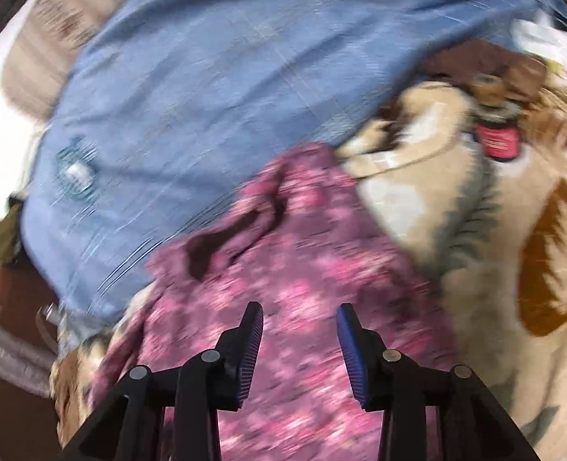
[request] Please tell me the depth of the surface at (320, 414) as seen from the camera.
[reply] 14.7 cm
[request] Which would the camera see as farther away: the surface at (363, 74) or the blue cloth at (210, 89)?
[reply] the blue cloth at (210, 89)
